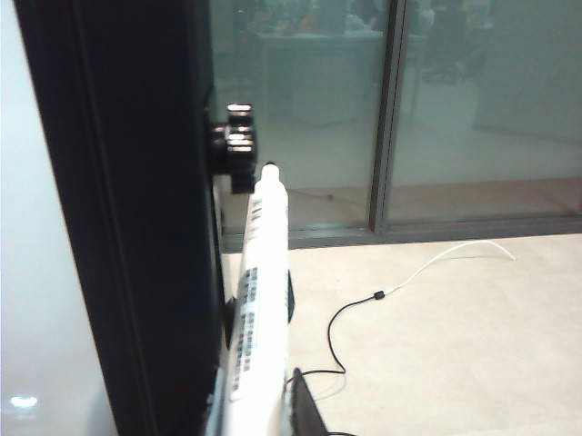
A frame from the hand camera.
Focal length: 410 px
depth at the spot at (486, 24): 4.9 ft.
measured distance the spot at (564, 389) to the spot at (486, 24): 4.0 ft.
nearer to lens (the spot at (401, 222) / the spot at (188, 167)): The spot at (188, 167).
the spot at (234, 161) observed depth: 0.3 ft.
the spot at (437, 248) range from camera: 6.0 ft.
